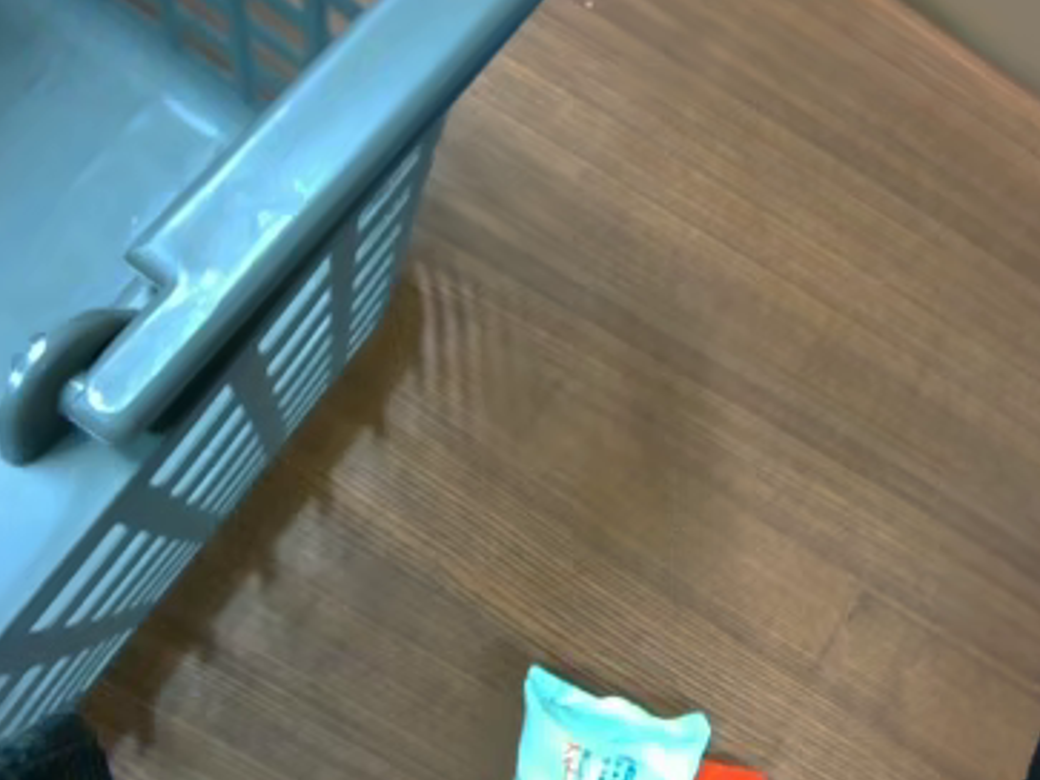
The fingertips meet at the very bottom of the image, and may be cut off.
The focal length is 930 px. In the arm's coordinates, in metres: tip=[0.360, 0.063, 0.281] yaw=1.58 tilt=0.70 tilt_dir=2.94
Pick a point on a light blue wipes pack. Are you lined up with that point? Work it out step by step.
Light blue wipes pack: at (608, 761)
Where the gripper would land if lowered straight down: (442, 679)
Gap right in the picture ≈ 0.066 m
Gap up in the picture ≈ -0.031 m
Picture right, in the arm's axes = (cos(yaw), sin(yaw)) = (cos(1.58), sin(1.58)) = (-0.009, 1.000)
Picture up, in the arm's axes = (-sin(yaw), cos(yaw)) = (-1.000, -0.009)
Move = gap right * picture right + gap up * picture up = 0.066 * (-0.009, 1.000) + (-0.031) * (-1.000, -0.009) = (0.030, 0.066) m
Target = tip + move = (0.360, 0.063) + (0.030, 0.066) = (0.390, 0.129) m
Length of the move = sqrt(0.030^2 + 0.066^2) = 0.072 m
Lined up (within 0.02 m)? 0.072 >= 0.02, so no
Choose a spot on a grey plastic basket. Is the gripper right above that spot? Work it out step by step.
Grey plastic basket: at (4, 113)
Where the gripper would land if lowered straight down: (442, 679)
Gap right in the picture ≈ -0.186 m
Gap up in the picture ≈ 0.218 m
Picture right, in the arm's axes = (cos(yaw), sin(yaw)) = (cos(1.58), sin(1.58)) = (-0.009, 1.000)
Picture up, in the arm's axes = (-sin(yaw), cos(yaw)) = (-1.000, -0.009)
Move = gap right * picture right + gap up * picture up = -0.186 * (-0.009, 1.000) + 0.218 * (-1.000, -0.009) = (-0.216, -0.188) m
Target = tip + move = (0.360, 0.063) + (-0.216, -0.188) = (0.144, -0.125) m
Length of the move = sqrt((-0.216)^2 + (-0.188)^2) = 0.286 m
Lined up (within 0.02 m)? 0.286 >= 0.02, so no
